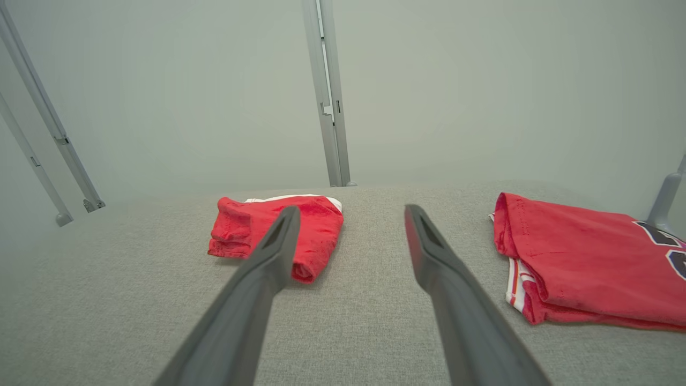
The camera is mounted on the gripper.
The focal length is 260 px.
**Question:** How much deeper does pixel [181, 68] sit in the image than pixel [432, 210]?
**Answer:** about 37.5 cm

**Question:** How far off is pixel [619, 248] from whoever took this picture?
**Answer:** about 26.2 cm

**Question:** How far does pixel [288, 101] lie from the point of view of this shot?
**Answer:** about 78.4 cm

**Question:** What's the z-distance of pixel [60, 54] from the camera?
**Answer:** about 81.6 cm

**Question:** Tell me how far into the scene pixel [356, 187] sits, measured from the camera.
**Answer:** about 54.1 cm

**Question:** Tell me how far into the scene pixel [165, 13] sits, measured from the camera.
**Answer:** about 72.3 cm

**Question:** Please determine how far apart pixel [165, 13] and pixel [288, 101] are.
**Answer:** about 41.9 cm

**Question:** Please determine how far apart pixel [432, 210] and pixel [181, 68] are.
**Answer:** about 83.4 cm

